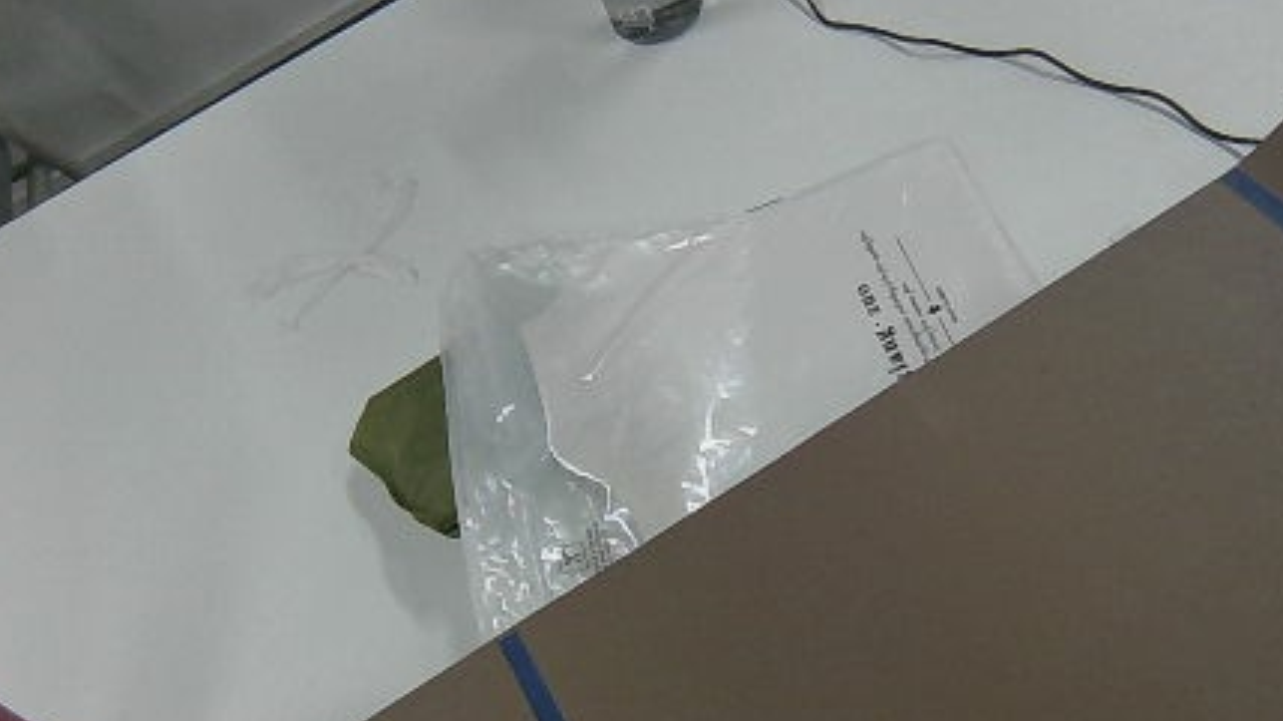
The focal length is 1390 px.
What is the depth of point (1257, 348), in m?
0.60
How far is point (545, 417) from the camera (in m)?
0.76
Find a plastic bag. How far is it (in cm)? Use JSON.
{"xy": [629, 375], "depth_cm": 78.3}
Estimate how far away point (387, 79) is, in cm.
105.9
